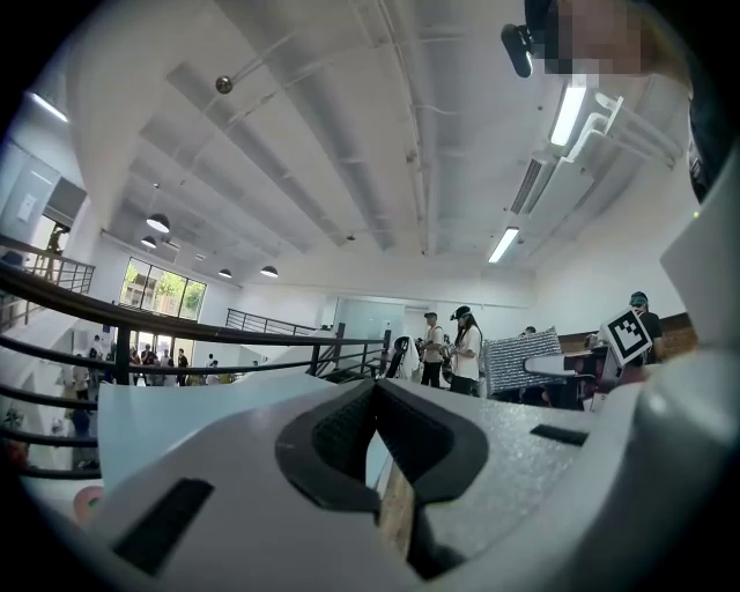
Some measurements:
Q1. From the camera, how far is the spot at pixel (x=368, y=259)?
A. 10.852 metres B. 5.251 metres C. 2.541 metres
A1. B. 5.251 metres

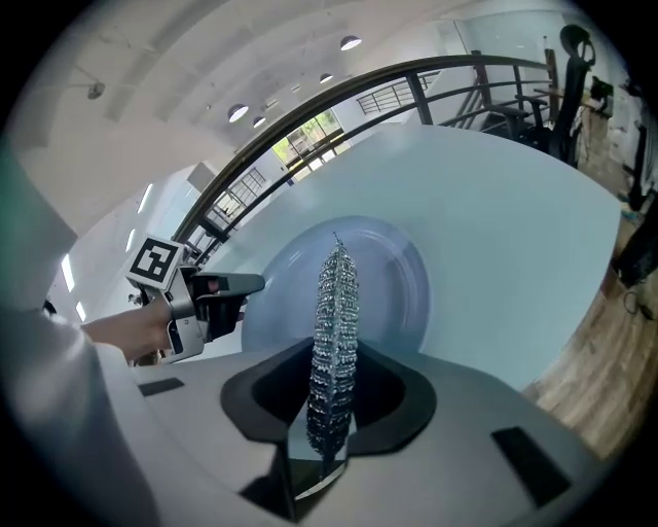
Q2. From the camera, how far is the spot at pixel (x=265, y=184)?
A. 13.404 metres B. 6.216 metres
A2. B. 6.216 metres

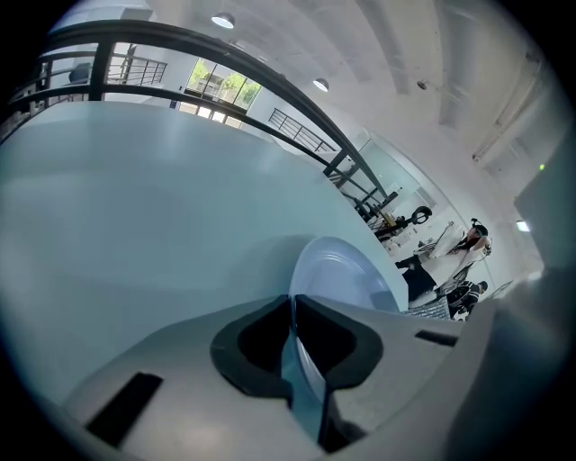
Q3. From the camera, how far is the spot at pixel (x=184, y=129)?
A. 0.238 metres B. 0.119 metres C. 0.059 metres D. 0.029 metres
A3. A. 0.238 metres

